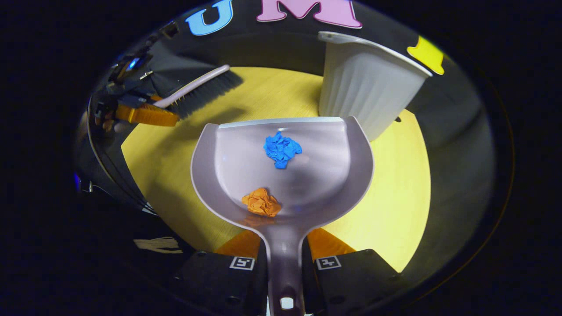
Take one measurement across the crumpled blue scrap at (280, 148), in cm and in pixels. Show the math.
True size ≈ 3.6 cm
Endpoints: (270, 158), (291, 138)
Size in pixels = √((291 - 270)² + (158 - 138)²) = 29 px
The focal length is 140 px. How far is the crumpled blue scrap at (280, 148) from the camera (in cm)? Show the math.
Distance from the camera = focal length · true size / size in pixels = 140 · 3.6 / 29 = 17.4 cm
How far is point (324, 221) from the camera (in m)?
0.105
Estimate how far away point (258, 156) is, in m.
0.169
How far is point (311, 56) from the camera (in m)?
0.365
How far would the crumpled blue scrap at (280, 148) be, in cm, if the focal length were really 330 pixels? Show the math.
Distance from the camera = focal length · true size / size in pixels = 330 · 3.6 / 29 = 41.0 cm
